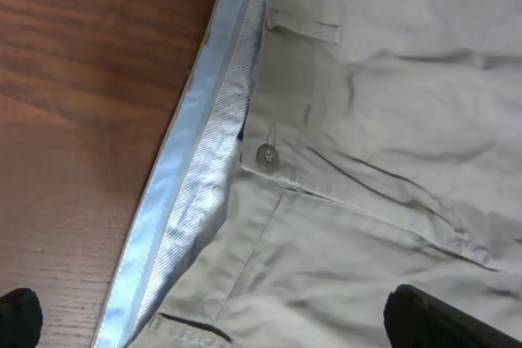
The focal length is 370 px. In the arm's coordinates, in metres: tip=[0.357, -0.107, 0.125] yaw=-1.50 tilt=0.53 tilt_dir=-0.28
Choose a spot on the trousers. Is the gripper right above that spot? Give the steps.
Trousers: at (405, 184)
Spot straight below the gripper: (170, 240)
Gap right in the picture ≈ 0.160 m
Gap up in the picture ≈ 0.035 m
Picture right, in the arm's axes = (cos(yaw), sin(yaw)) = (cos(-1.50), sin(-1.50)) = (0.071, -0.997)
Picture up, in the arm's axes = (-sin(yaw), cos(yaw)) = (0.997, 0.071)
Move = gap right · picture right + gap up · picture up = 0.160 · (0.071, -0.997) + 0.035 · (0.997, 0.071) = (0.046, -0.157) m
New position = tip + move = (0.357, -0.107) + (0.046, -0.157) = (0.403, -0.264) m
Length of the move = √(0.046² + (-0.157)²) = 0.164 m
Lined up (within 0.02 m)? 0.164 ≥ 0.02, so no
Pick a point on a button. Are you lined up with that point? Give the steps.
Button: at (268, 157)
Spot straight below the gripper: (170, 240)
Gap right in the picture ≈ 0.062 m
Gap up in the picture ≈ 0.052 m
Picture right, in the arm's axes = (cos(yaw), sin(yaw)) = (cos(-1.50), sin(-1.50)) = (0.071, -0.997)
Picture up, in the arm's axes = (-sin(yaw), cos(yaw)) = (0.997, 0.071)
Move = gap right · picture right + gap up · picture up = 0.062 · (0.071, -0.997) + 0.052 · (0.997, 0.071) = (0.056, -0.058) m
New position = tip + move = (0.357, -0.107) + (0.056, -0.058) = (0.413, -0.165) m
Length of the move = √(0.056² + (-0.058)²) = 0.081 m
Lined up (within 0.02 m)? 0.081 ≥ 0.02, so no
